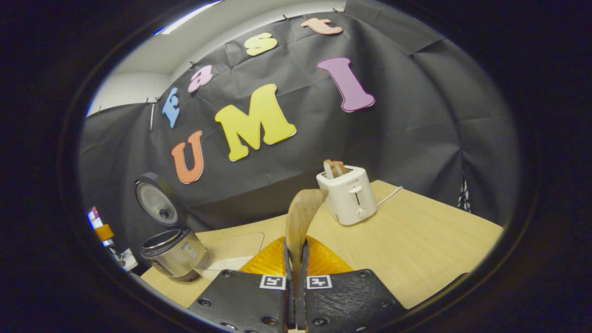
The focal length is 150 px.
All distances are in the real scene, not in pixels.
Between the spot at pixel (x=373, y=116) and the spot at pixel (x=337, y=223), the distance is 0.465 metres.
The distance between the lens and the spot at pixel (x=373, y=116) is 0.485 metres.
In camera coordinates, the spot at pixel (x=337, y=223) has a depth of 0.432 metres.
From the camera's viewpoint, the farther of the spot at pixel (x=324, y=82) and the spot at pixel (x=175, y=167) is the spot at pixel (x=175, y=167).
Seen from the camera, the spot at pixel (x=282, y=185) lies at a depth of 0.630 metres.
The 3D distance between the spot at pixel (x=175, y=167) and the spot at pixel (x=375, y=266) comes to 1.016 metres.
